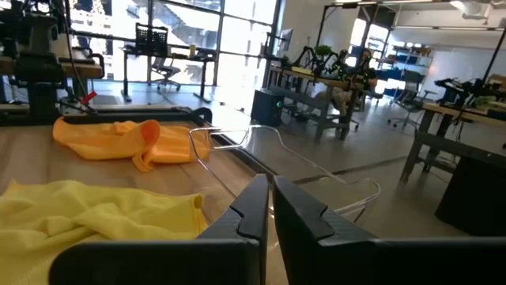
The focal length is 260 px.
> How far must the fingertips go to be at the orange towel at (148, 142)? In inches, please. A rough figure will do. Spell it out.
Seventeen inches.
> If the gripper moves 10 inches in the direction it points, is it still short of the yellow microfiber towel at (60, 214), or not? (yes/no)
No.
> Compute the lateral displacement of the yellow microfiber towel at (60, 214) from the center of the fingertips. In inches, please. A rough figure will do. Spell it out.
Ten inches to the left.
